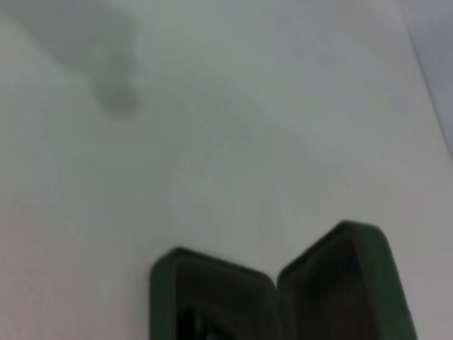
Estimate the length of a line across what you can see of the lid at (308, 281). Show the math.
Actual size ≈ 9.7 cm
Opposite edges: (151, 281), (399, 281)
Size in pixels = 399 - 151 = 248 px
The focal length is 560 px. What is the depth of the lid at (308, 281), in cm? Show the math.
Distance = focal length · actual size / size in pixels = 560 · 9.7 / 248 = 21.9 cm
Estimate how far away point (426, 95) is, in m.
0.55
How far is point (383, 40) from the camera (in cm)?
56.9
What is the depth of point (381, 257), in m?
0.22
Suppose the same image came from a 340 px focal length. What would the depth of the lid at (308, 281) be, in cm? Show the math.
Distance = focal length · actual size / size in pixels = 340 · 9.7 / 248 = 13.3 cm
